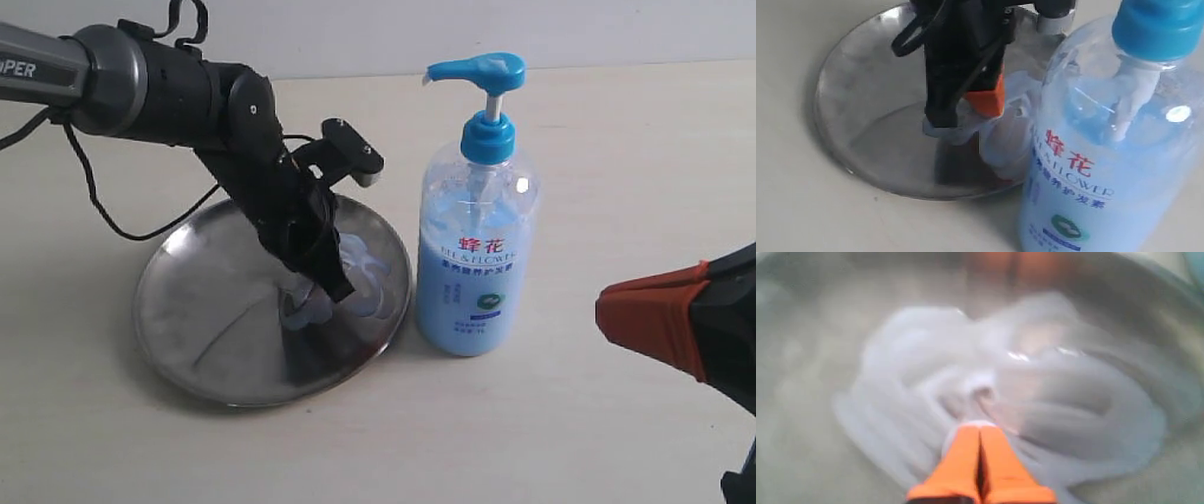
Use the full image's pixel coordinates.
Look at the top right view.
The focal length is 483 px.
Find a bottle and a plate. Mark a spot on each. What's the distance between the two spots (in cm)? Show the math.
Bottle: pixel (1110, 174), depth: about 24.2 cm
Plate: pixel (869, 115), depth: about 46.7 cm
Gap in the image plane: about 15.1 cm
Depth gap = 46.7 - 24.2 = 22.5 cm
Total distance = sqrt(gap in the image plane^2 + depth gap^2) = sqrt(15.1^2 + 22.5^2) = 27.1 cm
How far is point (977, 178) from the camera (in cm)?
41.5
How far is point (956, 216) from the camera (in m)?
0.399
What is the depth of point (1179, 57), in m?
0.212
